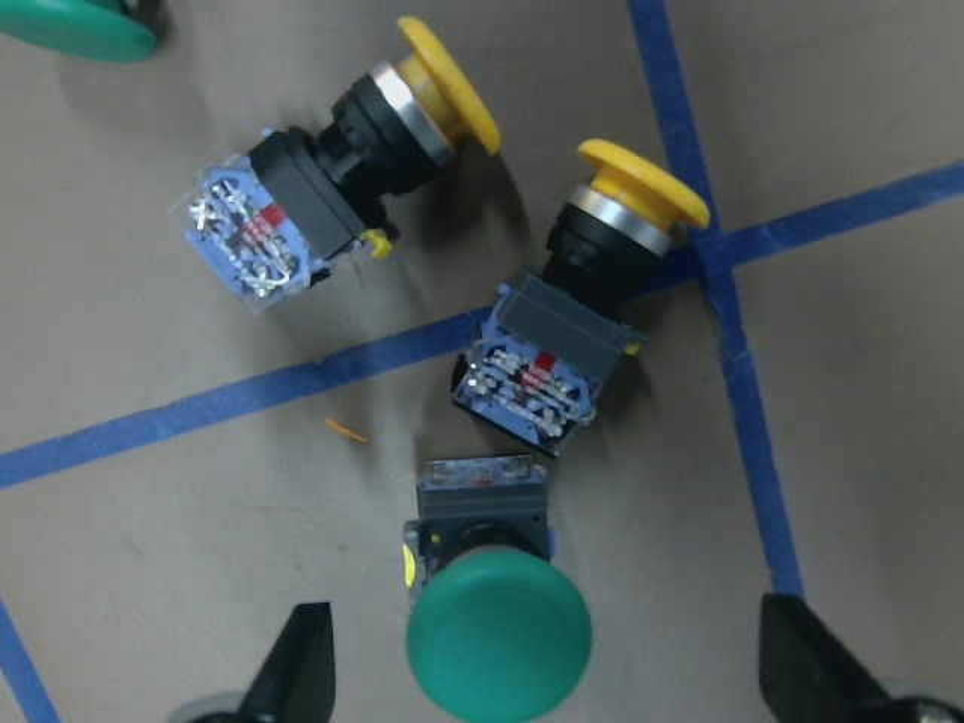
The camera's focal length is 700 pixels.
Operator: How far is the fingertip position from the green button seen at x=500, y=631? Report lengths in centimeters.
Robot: 2.2 cm
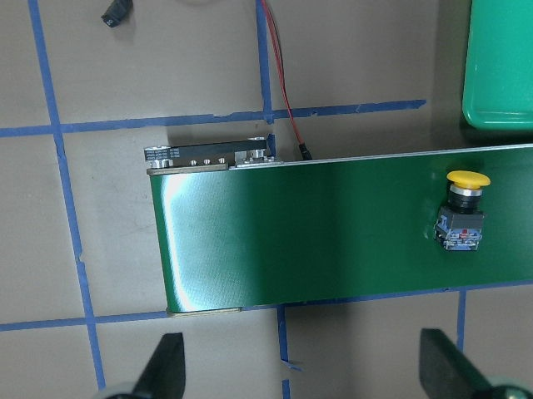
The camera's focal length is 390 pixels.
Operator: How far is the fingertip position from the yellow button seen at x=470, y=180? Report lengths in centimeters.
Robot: 30.0 cm
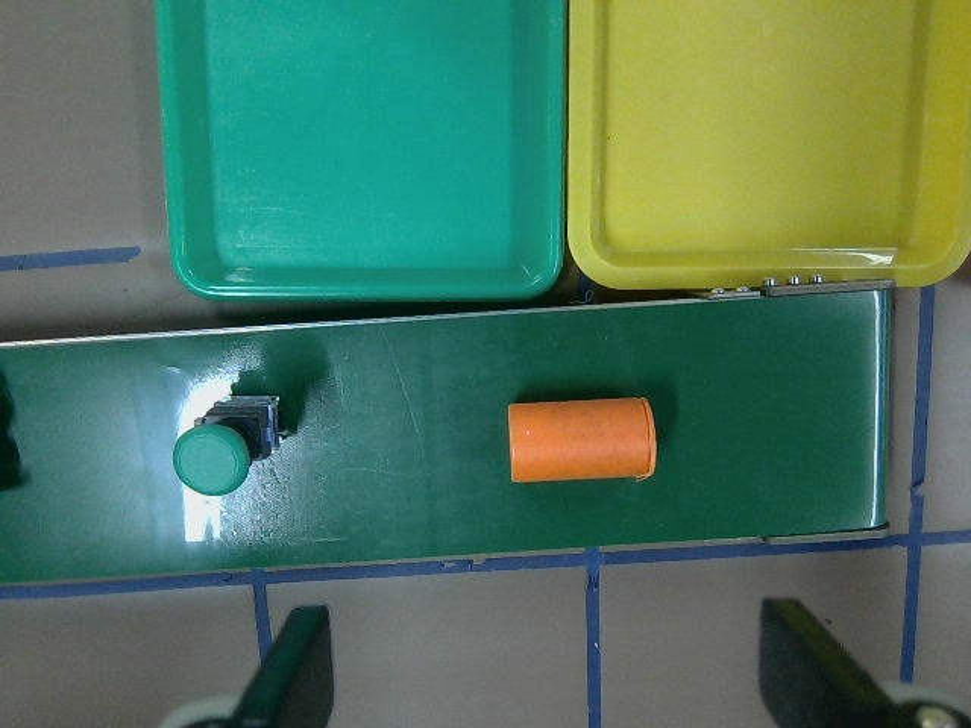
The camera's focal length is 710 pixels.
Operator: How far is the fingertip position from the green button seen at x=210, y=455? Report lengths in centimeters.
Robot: 25.4 cm
